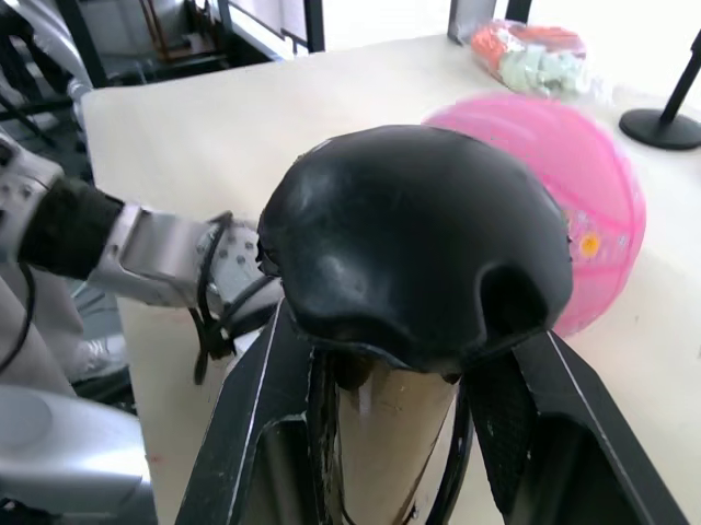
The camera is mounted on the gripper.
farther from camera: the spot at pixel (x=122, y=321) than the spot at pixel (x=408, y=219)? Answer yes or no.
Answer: yes
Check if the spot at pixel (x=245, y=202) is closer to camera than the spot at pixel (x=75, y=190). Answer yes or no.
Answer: no
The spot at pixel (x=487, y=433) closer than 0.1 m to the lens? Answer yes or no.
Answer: yes
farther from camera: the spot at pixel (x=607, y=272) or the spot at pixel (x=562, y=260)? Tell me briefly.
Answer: I'd go with the spot at pixel (x=607, y=272).
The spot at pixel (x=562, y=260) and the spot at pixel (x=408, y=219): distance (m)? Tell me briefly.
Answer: Approximately 0.025 m.
